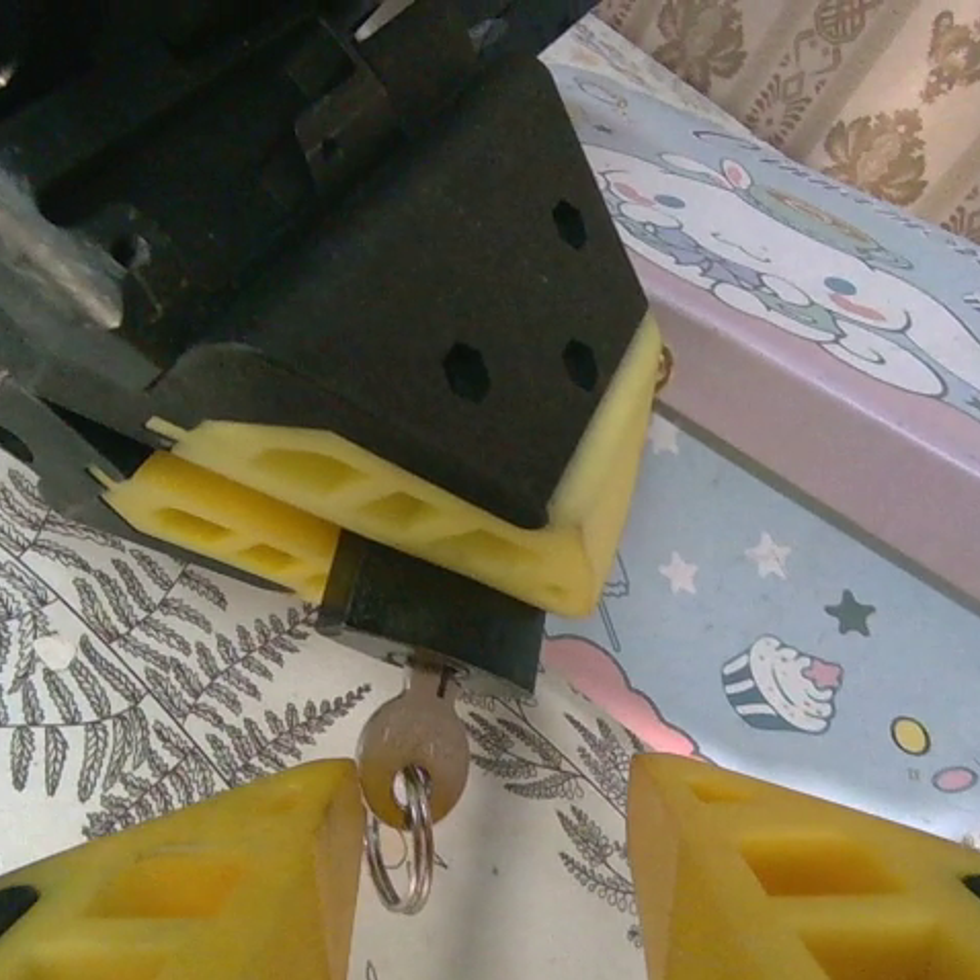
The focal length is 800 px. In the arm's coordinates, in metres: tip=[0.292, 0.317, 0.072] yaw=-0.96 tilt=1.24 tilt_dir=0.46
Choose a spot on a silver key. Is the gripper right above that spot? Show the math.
Silver key: pixel (415, 757)
Going straight down, the gripper lands at: (464, 828)
Offset right in the image: about -0.008 m
Offset up in the image: about 0.007 m
Image right, in the arm's axes = (cos(yaw), sin(yaw)) = (cos(-0.96), sin(-0.96)) = (0.574, -0.819)
Image up, in the arm's axes = (-sin(yaw), cos(yaw)) = (0.819, 0.574)
Move = offset right * image right + offset up * image up = -0.008 * (0.574, -0.819) + 0.007 * (0.819, 0.574) = (0.001, 0.011) m
Goal = tip + move = (0.292, 0.317) + (0.001, 0.011) = (0.293, 0.328) m
Length of the move = sqrt(0.001^2 + 0.011^2) = 0.011 m
Lined up (within 0.02 m)? 0.011 < 0.02, so yes
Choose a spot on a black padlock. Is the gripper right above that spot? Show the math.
Black padlock: pixel (433, 618)
Going straight down, the gripper lands at: (464, 828)
Offset right in the image: about -0.011 m
Offset up in the image: about 0.020 m
Image right, in the arm's axes = (cos(yaw), sin(yaw)) = (cos(-0.96), sin(-0.96)) = (0.574, -0.819)
Image up, in the arm's axes = (-sin(yaw), cos(yaw)) = (0.819, 0.574)
Move = offset right * image right + offset up * image up = -0.011 * (0.574, -0.819) + 0.020 * (0.819, 0.574) = (0.010, 0.020) m
Goal = tip + move = (0.292, 0.317) + (0.010, 0.020) = (0.302, 0.337) m
Length of the move = sqrt(0.010^2 + 0.020^2) = 0.022 m
Lined up (within 0.02 m)? 0.022 >= 0.02, so no
